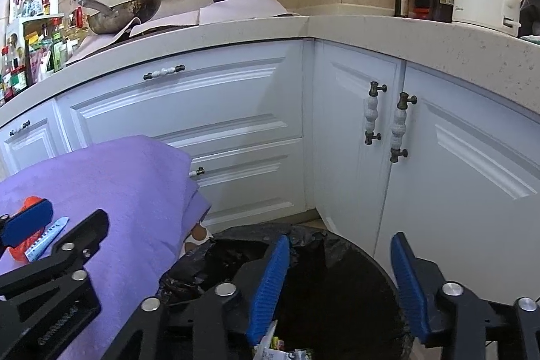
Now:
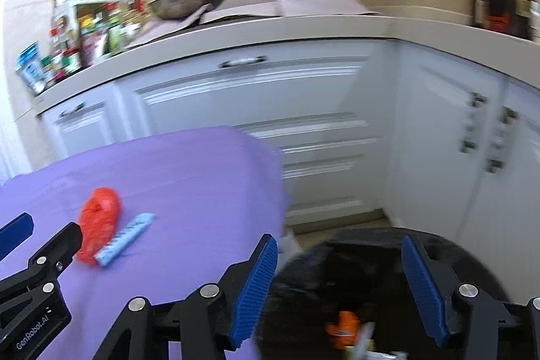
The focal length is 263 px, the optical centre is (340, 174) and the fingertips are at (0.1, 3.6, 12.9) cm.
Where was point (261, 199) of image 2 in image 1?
[157, 200]
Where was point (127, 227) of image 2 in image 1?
[49, 229]
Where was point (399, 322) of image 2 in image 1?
[301, 319]
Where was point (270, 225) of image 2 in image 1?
[168, 224]
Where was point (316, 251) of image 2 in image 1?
[202, 247]
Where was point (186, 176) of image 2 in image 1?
[96, 182]
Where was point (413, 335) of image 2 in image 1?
[316, 332]
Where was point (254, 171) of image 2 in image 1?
[151, 175]
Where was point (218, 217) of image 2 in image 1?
[112, 216]
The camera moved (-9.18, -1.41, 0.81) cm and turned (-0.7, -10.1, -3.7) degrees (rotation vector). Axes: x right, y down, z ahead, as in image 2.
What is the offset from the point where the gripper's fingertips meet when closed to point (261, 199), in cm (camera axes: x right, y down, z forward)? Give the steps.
Match in image 1: (157, 200)
Lens distortion: too large to triangulate
Depth ≈ 30.6 cm
Right of the camera ≈ -9.5 cm
Down from the camera ≈ 3.0 cm
Offset = (right, down, depth) − fingertips = (-9.5, 3.0, 30.6) − (0.1, 3.6, 12.9) = (-9.6, -0.6, 17.7) cm
Between the fingers? no
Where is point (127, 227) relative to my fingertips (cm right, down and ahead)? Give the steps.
Match in image 1: (49, 229)
Lens distortion: too large to triangulate
Depth ≈ 20.1 cm
Right of the camera ≈ -21.9 cm
Down from the camera ≈ 5.4 cm
Offset = (right, down, depth) − fingertips = (-21.9, 5.4, 20.1) − (0.1, 3.6, 12.9) = (-22.0, 1.8, 7.2) cm
Between the fingers? no
